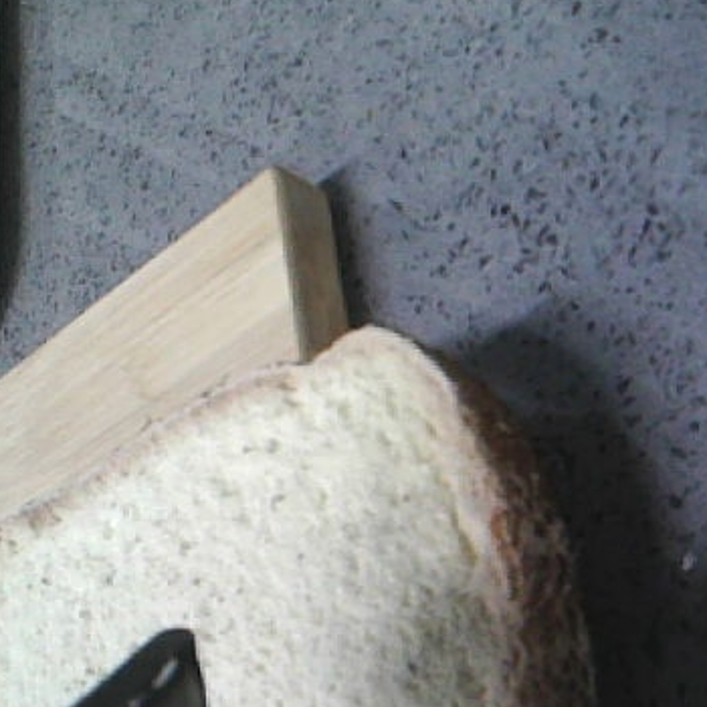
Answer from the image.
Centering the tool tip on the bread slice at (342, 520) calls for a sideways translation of 23 millimetres to the left.
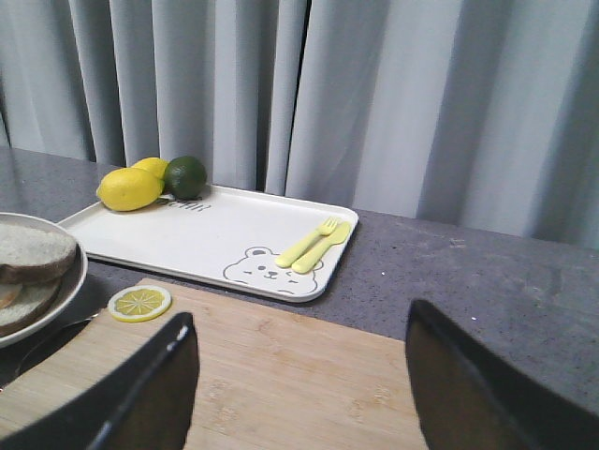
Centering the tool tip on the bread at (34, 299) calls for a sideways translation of 242 millimetres to the left.
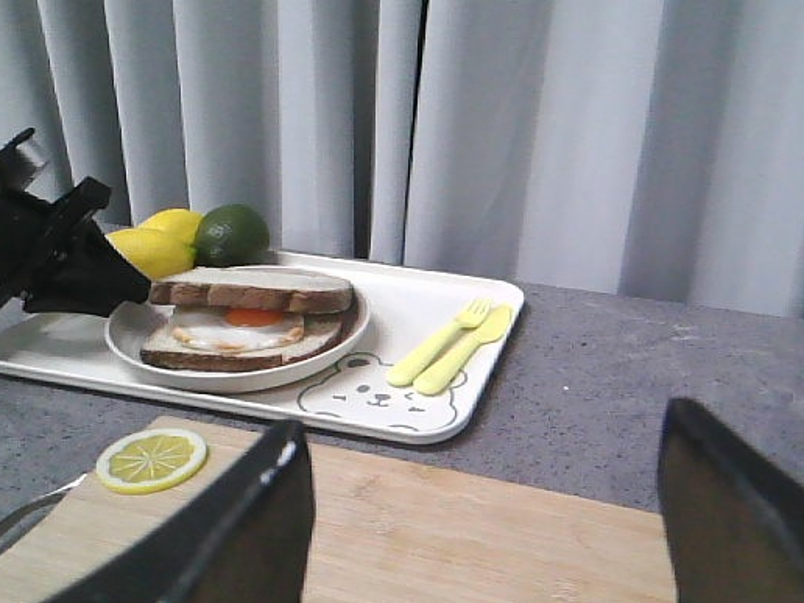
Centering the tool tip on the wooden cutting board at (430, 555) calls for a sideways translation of 28 millimetres to the left.
